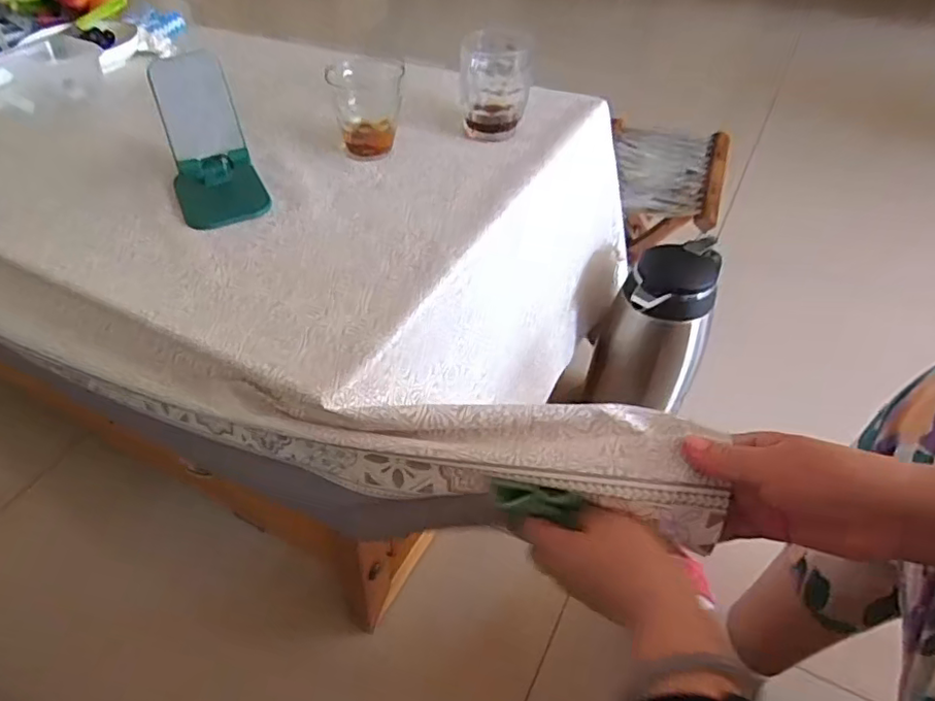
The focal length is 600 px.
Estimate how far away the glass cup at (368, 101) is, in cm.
67.1
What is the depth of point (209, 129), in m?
0.544
